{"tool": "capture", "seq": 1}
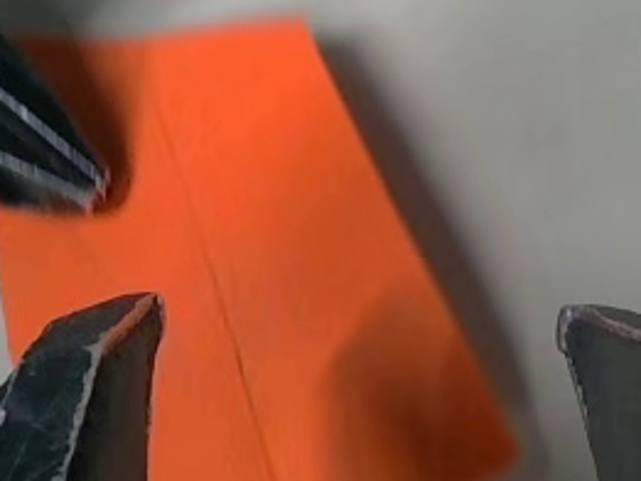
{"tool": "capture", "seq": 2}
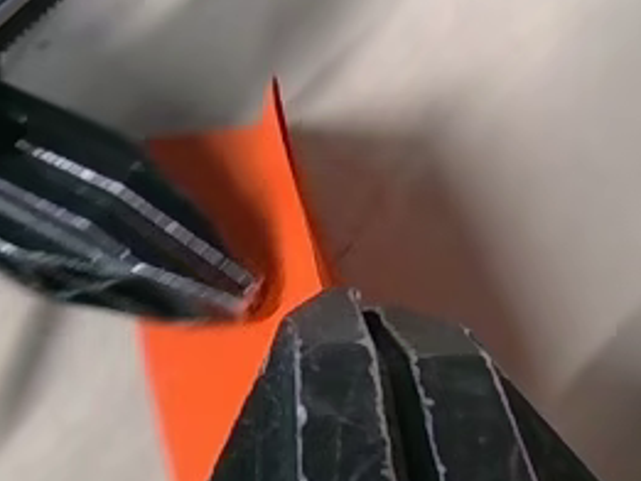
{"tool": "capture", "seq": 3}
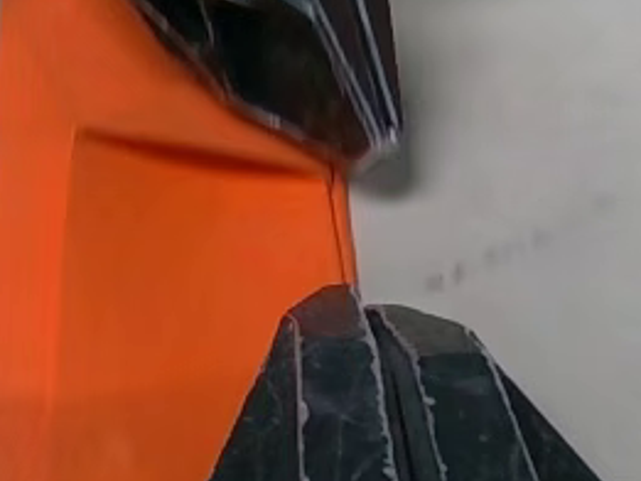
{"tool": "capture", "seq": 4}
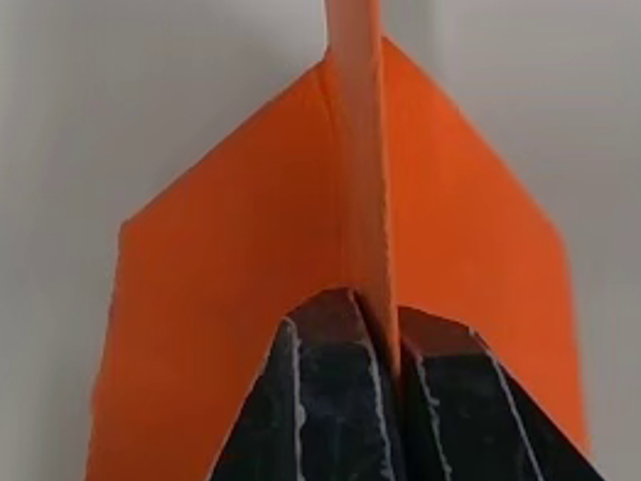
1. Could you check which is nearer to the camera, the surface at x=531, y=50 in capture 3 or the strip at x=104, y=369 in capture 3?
The strip at x=104, y=369 in capture 3
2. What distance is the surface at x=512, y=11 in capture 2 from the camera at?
0.146m
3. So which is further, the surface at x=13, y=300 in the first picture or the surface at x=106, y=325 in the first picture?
The surface at x=13, y=300 in the first picture
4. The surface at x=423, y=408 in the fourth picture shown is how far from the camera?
0.073m
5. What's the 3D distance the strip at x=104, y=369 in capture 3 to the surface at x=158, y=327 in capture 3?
0.007m
